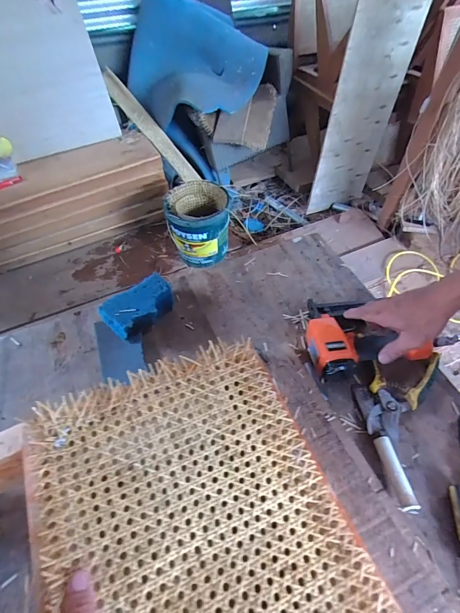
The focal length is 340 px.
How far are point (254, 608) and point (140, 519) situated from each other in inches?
5.44

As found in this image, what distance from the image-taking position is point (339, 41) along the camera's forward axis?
2.035m

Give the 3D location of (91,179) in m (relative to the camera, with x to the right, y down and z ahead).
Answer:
(-0.647, -0.591, 1.613)

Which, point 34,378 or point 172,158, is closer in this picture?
point 34,378

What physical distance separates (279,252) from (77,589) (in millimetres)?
640

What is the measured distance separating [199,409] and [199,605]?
0.616ft

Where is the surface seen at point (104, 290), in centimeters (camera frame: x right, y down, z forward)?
(-59.4, -7.8, 163.8)

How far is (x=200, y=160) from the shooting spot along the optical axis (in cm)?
189.4

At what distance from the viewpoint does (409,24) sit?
5.714ft

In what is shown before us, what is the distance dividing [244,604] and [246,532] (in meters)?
0.058

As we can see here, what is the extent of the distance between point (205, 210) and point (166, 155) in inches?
15.16

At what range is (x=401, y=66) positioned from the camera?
73.74 inches

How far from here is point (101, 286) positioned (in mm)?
1658

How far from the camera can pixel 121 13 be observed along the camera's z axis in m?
1.318

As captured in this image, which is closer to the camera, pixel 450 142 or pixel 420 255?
pixel 450 142

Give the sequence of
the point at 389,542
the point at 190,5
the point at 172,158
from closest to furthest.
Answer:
the point at 389,542 → the point at 190,5 → the point at 172,158

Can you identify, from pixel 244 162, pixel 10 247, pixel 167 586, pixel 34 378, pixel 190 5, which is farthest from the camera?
pixel 244 162

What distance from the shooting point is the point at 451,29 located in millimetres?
1718

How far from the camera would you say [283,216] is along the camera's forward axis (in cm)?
215.7

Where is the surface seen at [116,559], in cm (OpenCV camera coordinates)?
(-11.4, 25.3, 34.5)

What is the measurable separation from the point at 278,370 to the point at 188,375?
0.140m

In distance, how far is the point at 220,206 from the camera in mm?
1646

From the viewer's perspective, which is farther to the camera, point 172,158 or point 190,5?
point 172,158
